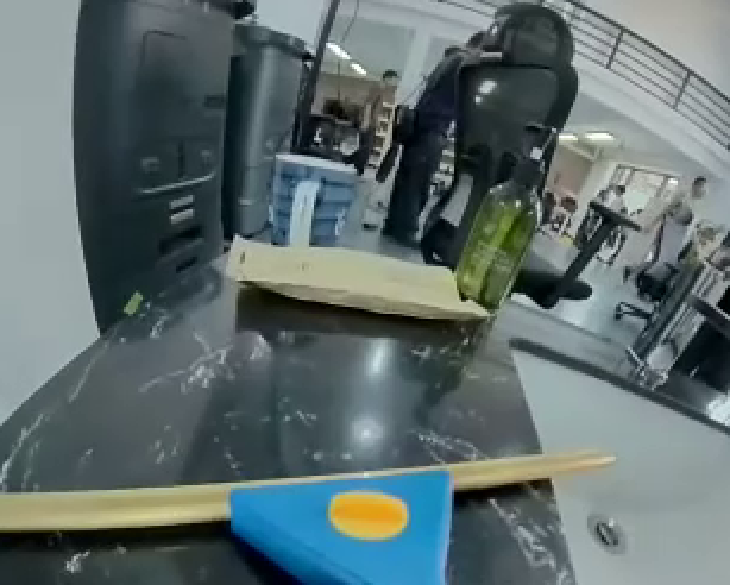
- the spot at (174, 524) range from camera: 10.7 centimetres
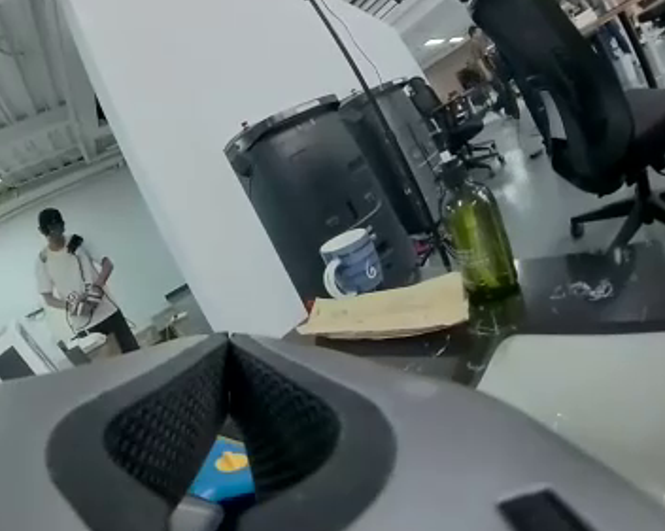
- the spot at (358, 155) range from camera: 125.2 centimetres
